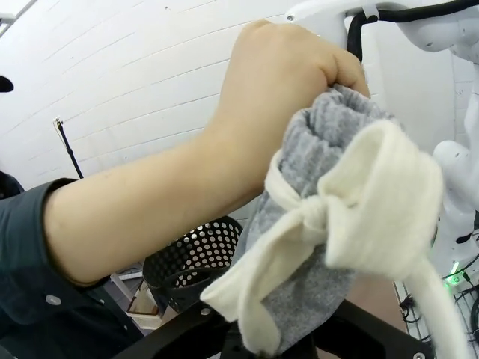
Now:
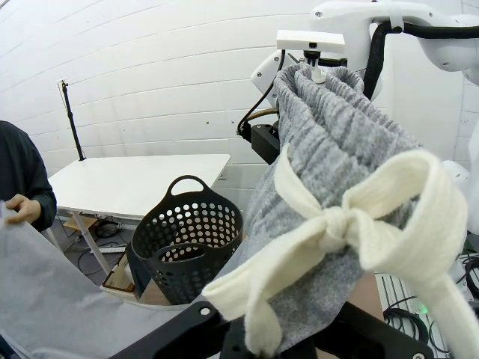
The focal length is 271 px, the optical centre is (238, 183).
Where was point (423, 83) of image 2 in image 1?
[412, 62]
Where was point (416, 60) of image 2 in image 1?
[400, 41]
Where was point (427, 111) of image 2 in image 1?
[420, 89]
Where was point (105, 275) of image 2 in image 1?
[129, 302]
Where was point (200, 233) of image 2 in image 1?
[209, 253]
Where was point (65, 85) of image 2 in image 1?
[60, 123]
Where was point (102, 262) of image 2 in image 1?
[124, 290]
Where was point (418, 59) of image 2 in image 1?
[402, 39]
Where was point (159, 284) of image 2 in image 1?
[175, 308]
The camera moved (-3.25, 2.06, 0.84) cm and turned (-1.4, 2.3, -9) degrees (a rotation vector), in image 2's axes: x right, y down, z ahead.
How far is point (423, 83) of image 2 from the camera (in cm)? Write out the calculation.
Match in image 1: (412, 62)
Lens distortion: too large to triangulate
Estimated depth ~ 129.5 cm
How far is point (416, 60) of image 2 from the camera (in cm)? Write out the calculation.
Match in image 1: (400, 41)
Lens distortion: too large to triangulate
Estimated depth ~ 124.4 cm
